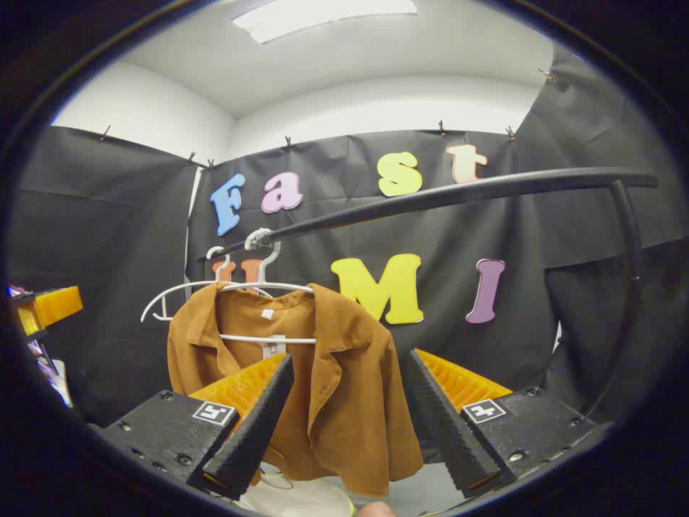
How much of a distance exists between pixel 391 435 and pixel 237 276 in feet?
2.934

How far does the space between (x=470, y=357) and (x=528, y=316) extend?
0.347m

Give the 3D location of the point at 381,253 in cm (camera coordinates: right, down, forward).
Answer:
(14.8, -2.1, 92.1)

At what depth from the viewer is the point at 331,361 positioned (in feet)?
0.926

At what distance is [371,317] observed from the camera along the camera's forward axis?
32.6cm

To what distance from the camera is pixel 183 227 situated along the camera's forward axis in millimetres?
962

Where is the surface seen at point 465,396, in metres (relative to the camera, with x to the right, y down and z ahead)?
(0.055, 0.071, 0.077)

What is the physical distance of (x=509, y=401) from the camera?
0.058m

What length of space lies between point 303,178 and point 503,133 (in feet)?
4.651

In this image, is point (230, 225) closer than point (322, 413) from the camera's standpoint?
No

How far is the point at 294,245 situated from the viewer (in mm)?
954

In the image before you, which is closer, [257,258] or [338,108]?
[257,258]

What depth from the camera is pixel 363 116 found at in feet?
4.671

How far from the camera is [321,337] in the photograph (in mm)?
294

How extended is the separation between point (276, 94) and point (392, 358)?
2.322 metres

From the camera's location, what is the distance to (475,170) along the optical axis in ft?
3.241

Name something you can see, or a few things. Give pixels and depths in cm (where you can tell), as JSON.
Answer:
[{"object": "post", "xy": [627, 301]}, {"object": "shirt", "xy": [347, 416], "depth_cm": 27.2}, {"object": "hamper", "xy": [289, 499]}, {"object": "rail", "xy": [461, 189], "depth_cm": 15.2}]

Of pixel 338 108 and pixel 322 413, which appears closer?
pixel 322 413
